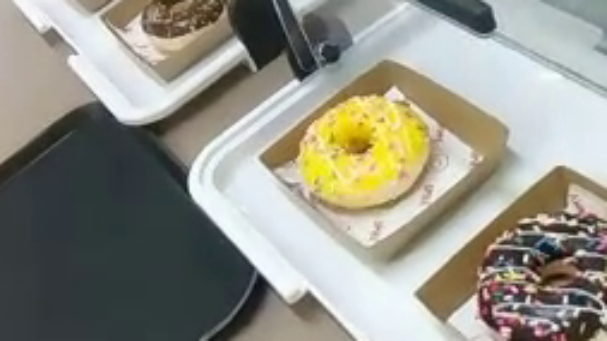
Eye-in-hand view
**Given that the black tray at (70, 284) won't move, must the yellow donut at (363, 157) go left or right to reach it?**
Left

**Is the yellow donut at (363, 157) narrower than a width of 20 cm? (Y/N)**
Y

**quick one: in the image, would the yellow donut at (363, 157) go down or up to get to the black tray at (70, 284)?**
Down

